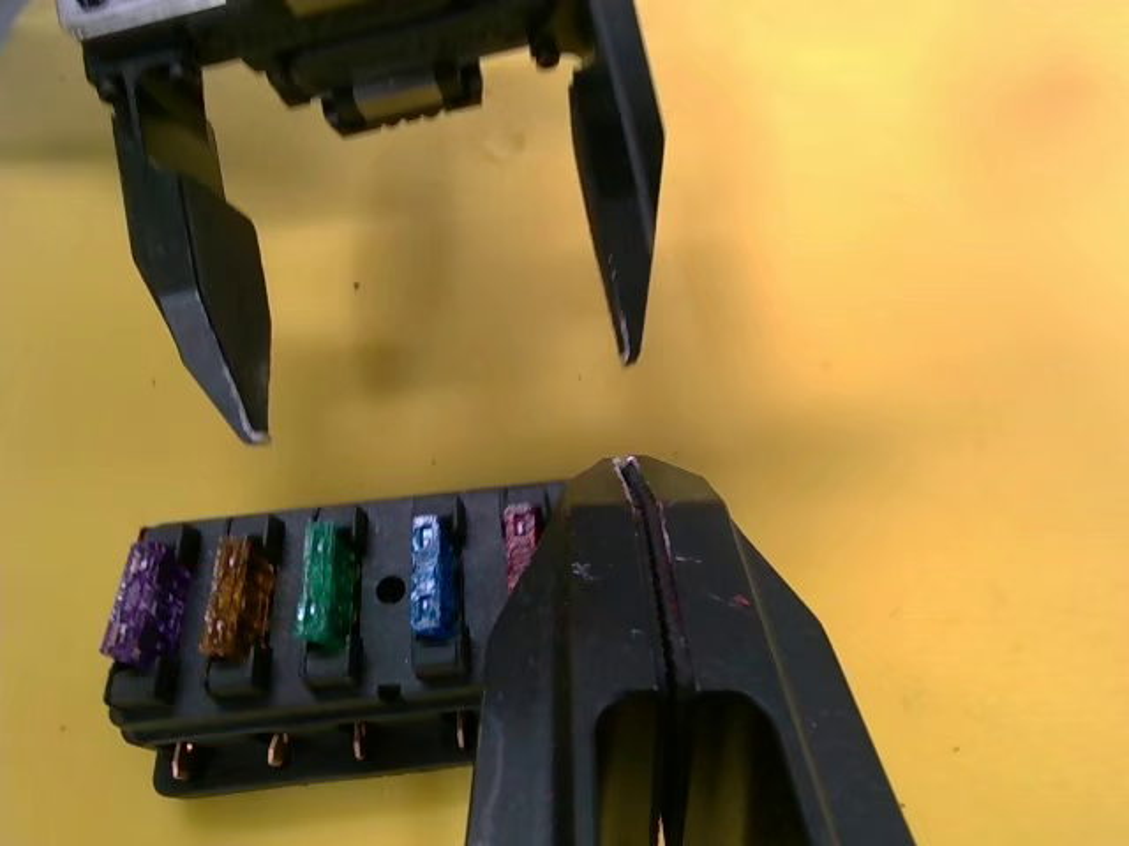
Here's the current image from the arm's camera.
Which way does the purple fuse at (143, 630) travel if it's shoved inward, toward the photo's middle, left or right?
Right

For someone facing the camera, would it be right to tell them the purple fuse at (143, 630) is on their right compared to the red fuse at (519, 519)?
Yes

